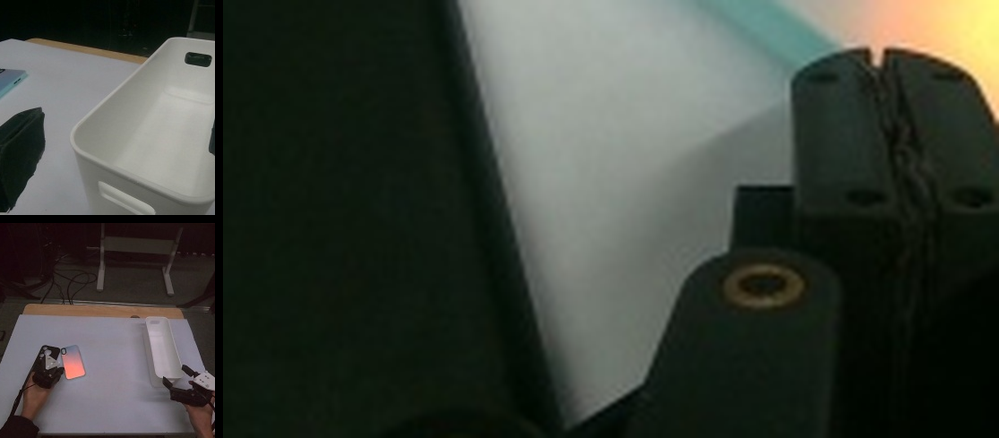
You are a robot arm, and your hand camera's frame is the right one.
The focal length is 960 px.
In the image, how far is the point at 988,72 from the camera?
110 millimetres

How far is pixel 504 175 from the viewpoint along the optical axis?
0.388ft

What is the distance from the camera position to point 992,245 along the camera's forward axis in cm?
7.0

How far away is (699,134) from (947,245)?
49mm

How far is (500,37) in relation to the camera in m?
0.125

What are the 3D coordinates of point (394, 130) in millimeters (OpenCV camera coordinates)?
(-24, -10, 112)

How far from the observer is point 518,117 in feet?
0.396

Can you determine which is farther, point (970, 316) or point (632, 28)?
point (632, 28)

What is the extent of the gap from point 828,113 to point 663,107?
3.5 centimetres

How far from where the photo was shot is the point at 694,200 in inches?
4.41

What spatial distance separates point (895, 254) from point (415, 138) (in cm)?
6.0

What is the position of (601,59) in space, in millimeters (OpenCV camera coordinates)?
(-1, -20, 121)

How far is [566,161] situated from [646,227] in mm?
13

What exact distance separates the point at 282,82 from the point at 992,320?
8.4 centimetres

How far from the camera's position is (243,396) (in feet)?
0.340

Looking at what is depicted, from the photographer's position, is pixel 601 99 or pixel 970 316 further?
pixel 601 99

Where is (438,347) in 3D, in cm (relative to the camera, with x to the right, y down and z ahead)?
(-1.7, 1.2, 10.2)

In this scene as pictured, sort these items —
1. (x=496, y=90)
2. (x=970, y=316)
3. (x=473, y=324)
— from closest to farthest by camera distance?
1. (x=970, y=316)
2. (x=473, y=324)
3. (x=496, y=90)

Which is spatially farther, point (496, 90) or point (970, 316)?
point (496, 90)

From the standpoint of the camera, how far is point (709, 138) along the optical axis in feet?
0.375

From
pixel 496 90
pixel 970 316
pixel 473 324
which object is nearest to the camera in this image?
pixel 970 316

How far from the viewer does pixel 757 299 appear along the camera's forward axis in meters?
0.067

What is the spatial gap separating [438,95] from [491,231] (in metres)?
0.018
